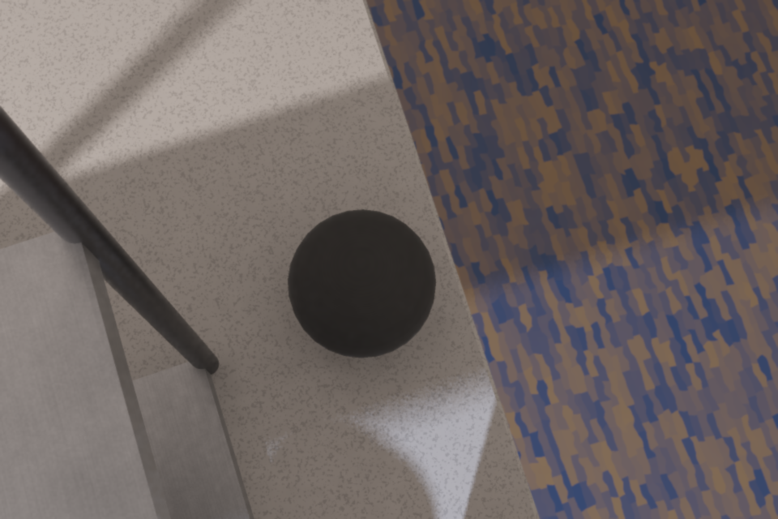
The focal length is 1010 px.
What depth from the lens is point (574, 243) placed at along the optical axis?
1409 mm

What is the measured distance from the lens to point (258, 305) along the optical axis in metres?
0.488

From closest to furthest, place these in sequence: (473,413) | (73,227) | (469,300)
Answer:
(73,227) → (473,413) → (469,300)

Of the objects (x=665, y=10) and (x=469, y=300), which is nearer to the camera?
(x=469, y=300)

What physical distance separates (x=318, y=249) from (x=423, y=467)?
11.5 cm

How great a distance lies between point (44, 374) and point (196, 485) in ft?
0.642

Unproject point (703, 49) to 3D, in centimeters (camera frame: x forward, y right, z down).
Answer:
(149.3, 46.5, -31.0)

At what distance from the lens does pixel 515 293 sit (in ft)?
4.557

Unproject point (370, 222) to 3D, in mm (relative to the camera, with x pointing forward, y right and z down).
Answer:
(437, -8, -16)

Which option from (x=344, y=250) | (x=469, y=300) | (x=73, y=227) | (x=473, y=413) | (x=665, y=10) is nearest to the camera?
(x=73, y=227)

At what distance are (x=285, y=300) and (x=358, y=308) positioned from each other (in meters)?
0.074

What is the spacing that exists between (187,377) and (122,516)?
208mm

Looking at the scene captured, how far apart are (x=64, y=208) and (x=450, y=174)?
3.943ft

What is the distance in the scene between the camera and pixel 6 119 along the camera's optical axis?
21.0cm

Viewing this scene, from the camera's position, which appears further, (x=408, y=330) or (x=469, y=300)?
(x=469, y=300)

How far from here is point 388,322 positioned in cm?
42.9

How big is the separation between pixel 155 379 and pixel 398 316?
118 mm

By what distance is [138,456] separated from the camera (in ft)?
0.848

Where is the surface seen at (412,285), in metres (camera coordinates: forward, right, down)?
(0.431, 0.010, 0.011)

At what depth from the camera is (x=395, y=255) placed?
429 millimetres

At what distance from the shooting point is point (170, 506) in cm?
44.4

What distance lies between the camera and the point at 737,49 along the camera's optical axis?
1494 millimetres
